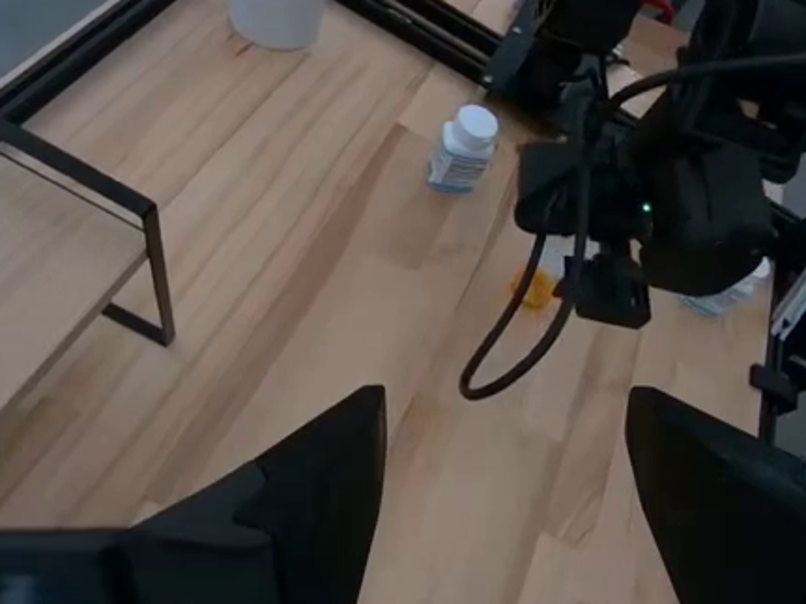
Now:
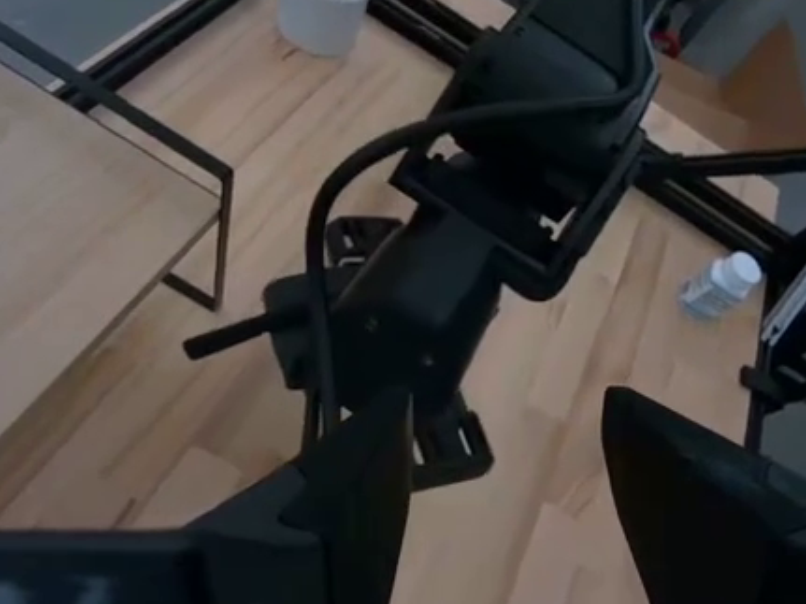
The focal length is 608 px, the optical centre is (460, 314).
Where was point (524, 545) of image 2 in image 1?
[520, 583]
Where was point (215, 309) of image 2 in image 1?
[168, 344]
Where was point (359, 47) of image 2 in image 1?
[322, 37]
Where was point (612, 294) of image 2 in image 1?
hidden
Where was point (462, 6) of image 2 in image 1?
out of view
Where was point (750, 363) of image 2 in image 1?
[760, 361]
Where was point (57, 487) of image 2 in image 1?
out of view
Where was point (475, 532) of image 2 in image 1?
[466, 573]
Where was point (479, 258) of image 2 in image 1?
moved
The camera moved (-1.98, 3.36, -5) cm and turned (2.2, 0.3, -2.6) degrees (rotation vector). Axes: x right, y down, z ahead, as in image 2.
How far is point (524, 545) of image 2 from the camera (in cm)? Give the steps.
In image 1: (520, 583)
Lens distortion: small
Corrected for the turn = (520, 583) rotated by (-2.2, -0.3, 2.6) degrees = (505, 614)
Disparity in y = 614 - 545 = 69 px
Pixels from centre = 614 - 314 = 300 px
Depth = (focal length * move down - pixels from centre * move ahead) / disparity = (608 * 3.36 - 300 * (-5)) / 69 = (2042.88 - (-1500)) / 69 = 3542.88 / 69 = 51.3 cm
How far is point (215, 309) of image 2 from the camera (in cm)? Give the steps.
In image 1: (168, 344)
Lens distortion: small
Corrected for the turn = (168, 344) rotated by (-2.2, -0.3, 2.6) degrees = (162, 354)
Disparity in x = 162 - 215 = -53 px
Pixels from centre = 162 - 460 = -298 px
Depth = (focal length * move right - pixels from centre * move ahead) / disparity = (608 * (-1.98) - (-298) * (-5)) / (-53) = (-1203.84 - 1490) / (-53) = -2693.84 / (-53) = 50.8 cm
